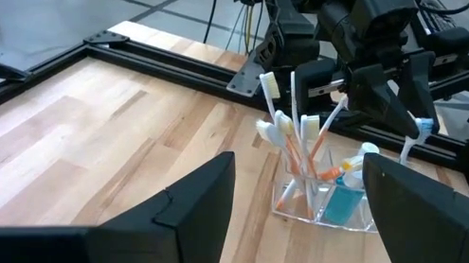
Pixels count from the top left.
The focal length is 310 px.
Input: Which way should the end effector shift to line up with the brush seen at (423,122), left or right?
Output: right
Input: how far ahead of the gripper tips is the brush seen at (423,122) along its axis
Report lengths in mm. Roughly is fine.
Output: 156 millimetres
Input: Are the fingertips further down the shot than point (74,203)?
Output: no
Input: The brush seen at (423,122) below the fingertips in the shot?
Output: no
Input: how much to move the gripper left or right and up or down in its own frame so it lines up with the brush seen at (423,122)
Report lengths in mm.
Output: right: 125 millimetres, down: 47 millimetres
